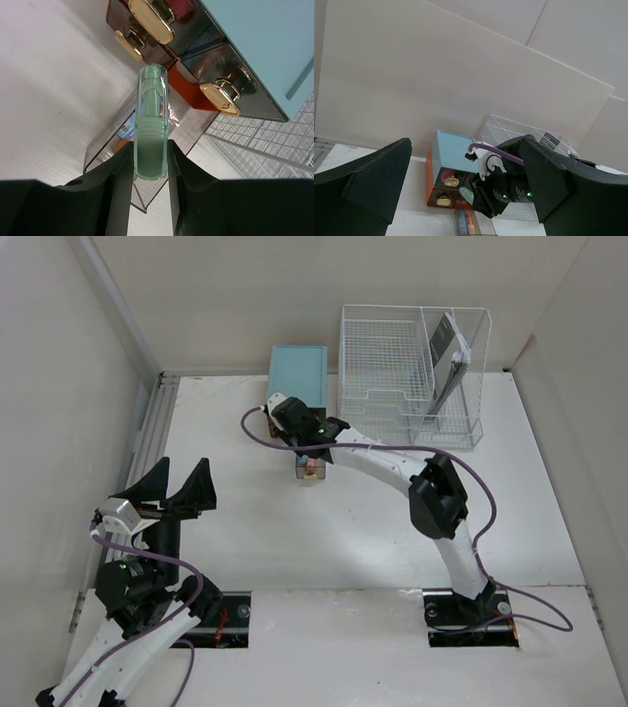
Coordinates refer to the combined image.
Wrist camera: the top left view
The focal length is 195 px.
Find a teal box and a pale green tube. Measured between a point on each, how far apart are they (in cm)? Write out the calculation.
Teal box: pixel (264, 43), depth ≈ 12.8 cm
Pale green tube: pixel (151, 98), depth ≈ 13.4 cm
Difference in the image plane ≈ 8.4 cm
Depth difference = 13.4 - 12.8 = 0.6 cm
Straight-line distance = sqrt(difference in the image plane^2 + depth difference^2) = sqrt(8.4^2 + 0.6^2) = 8.4 cm
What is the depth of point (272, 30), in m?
0.129
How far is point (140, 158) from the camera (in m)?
0.135
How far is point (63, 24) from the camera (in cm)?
21.3
